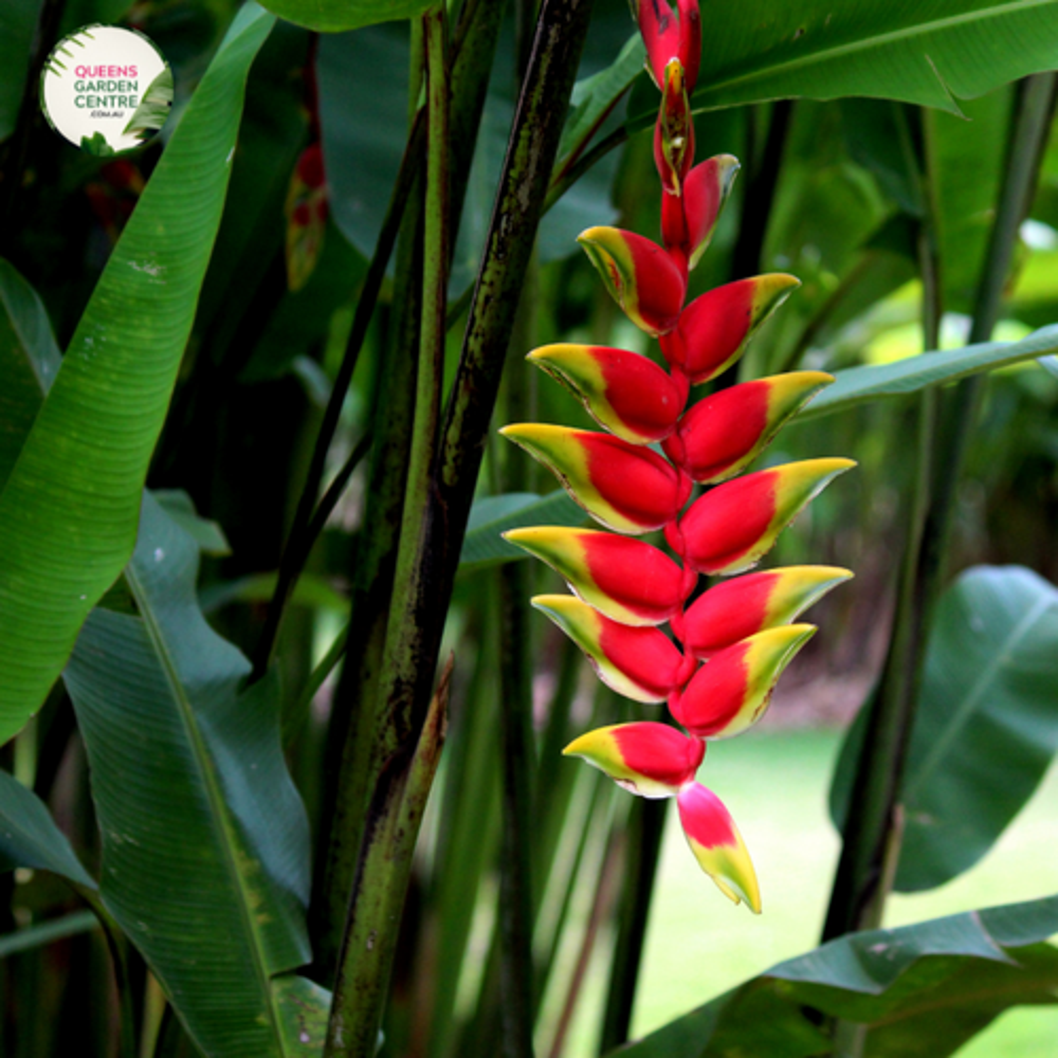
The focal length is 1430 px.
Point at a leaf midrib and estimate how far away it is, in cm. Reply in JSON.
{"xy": [210, 792], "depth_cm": 92.4}
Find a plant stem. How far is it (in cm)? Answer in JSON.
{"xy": [900, 661], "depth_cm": 119.1}
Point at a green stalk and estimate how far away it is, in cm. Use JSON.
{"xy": [335, 403], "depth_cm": 90.7}
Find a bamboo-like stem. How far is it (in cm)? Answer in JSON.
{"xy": [400, 635], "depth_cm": 73.2}
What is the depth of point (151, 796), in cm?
91.2
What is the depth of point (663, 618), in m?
0.637
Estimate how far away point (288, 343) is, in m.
1.291
